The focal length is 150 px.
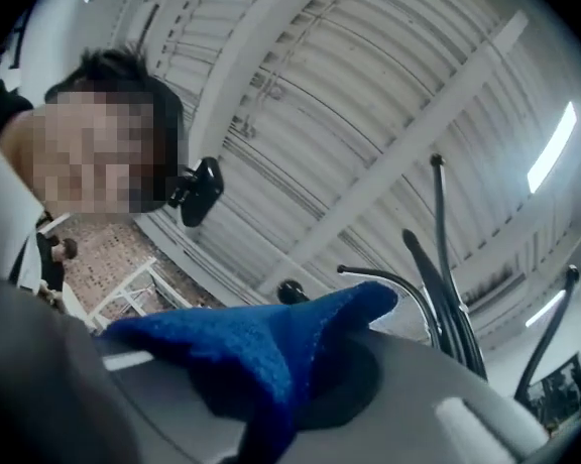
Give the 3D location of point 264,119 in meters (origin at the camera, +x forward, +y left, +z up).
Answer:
(1.342, 0.262, 1.143)

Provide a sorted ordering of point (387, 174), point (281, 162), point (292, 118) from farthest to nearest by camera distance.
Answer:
1. point (281, 162)
2. point (292, 118)
3. point (387, 174)

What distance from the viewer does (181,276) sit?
2.164 meters

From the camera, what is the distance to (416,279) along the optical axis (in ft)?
5.367

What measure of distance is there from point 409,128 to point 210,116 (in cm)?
174.2

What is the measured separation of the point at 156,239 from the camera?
223.8cm

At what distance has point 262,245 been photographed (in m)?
2.204

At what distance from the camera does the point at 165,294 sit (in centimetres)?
179.6

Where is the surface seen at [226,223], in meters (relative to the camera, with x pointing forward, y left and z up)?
(2.227, 0.977, 0.134)

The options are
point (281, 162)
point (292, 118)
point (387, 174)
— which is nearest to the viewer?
point (387, 174)

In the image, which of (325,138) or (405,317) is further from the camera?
(405,317)

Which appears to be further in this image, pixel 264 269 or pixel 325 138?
pixel 264 269

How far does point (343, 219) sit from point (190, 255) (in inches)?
103.02

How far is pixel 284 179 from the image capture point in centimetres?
160.9

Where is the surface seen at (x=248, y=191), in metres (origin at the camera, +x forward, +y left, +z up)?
(1.827, 0.519, 0.509)

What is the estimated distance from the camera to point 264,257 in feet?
7.602

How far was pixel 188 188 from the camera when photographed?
0.672ft

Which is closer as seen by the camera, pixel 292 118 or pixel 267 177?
pixel 292 118

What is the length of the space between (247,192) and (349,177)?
119.9 cm

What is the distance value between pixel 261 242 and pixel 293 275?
2.312ft

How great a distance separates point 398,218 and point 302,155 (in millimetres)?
1189

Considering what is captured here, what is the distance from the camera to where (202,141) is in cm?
129.8

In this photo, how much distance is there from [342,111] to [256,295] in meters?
2.524
